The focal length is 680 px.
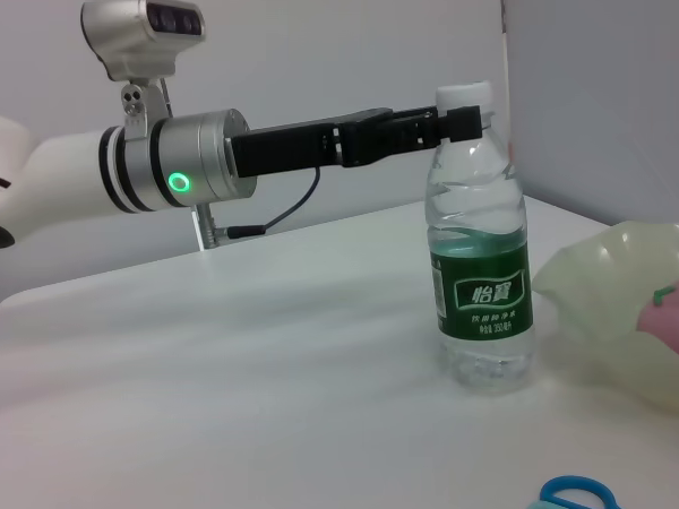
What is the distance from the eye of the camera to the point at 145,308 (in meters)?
0.631

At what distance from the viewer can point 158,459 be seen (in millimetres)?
403

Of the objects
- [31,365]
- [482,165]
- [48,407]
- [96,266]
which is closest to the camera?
[482,165]

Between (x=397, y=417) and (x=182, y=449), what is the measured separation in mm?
129

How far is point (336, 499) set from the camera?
1.140 feet

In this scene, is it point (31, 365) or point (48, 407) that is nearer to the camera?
point (48, 407)

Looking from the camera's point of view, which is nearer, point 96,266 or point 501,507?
point 501,507

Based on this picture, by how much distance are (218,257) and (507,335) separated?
1.307 ft

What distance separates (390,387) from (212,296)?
25.1 cm

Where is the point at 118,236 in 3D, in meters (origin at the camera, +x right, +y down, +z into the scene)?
(-0.251, -0.020, 0.784)

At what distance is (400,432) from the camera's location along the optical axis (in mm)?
394

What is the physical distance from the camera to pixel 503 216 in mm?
399

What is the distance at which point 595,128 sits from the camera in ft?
2.267

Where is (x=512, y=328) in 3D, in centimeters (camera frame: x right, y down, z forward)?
(10.6, 4.6, 42.1)

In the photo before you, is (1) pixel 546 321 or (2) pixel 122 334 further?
(2) pixel 122 334

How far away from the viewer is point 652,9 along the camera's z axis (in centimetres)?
57.7

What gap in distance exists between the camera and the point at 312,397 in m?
0.442

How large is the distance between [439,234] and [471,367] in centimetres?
8.7

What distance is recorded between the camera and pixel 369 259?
670mm

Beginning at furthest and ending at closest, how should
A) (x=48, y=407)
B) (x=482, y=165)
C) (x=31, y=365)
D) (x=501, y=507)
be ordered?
(x=31, y=365) → (x=48, y=407) → (x=482, y=165) → (x=501, y=507)

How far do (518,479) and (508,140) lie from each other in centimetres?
59.5

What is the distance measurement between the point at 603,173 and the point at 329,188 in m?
0.310

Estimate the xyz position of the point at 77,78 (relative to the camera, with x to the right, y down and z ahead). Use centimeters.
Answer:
(-27.1, -18.2, 72.2)
